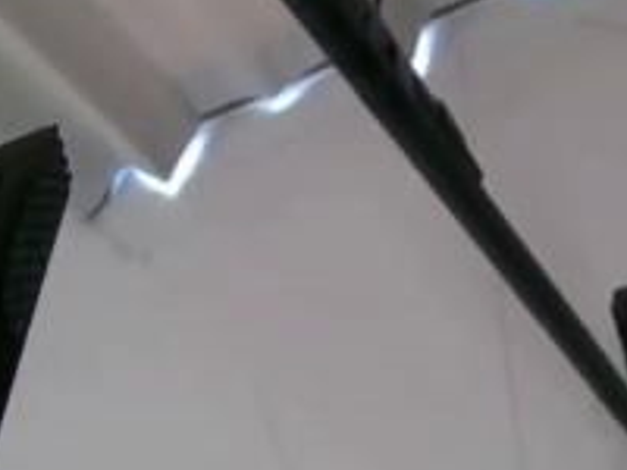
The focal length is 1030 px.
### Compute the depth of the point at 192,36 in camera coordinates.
roughly 146.4 cm

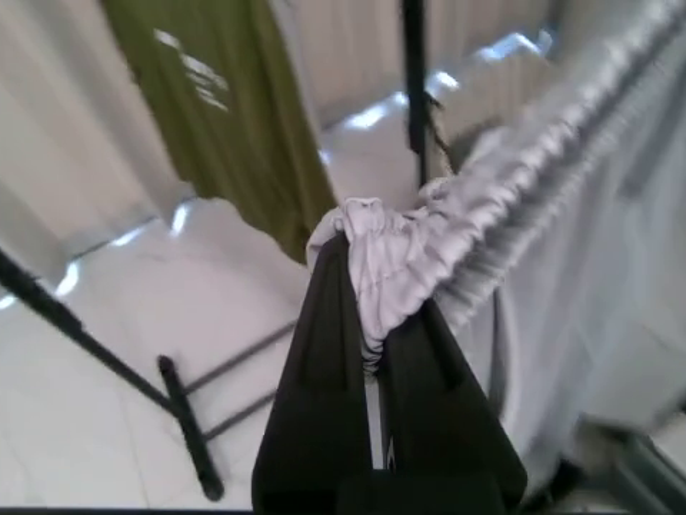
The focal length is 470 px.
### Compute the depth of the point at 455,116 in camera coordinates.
roughly 110.5 cm

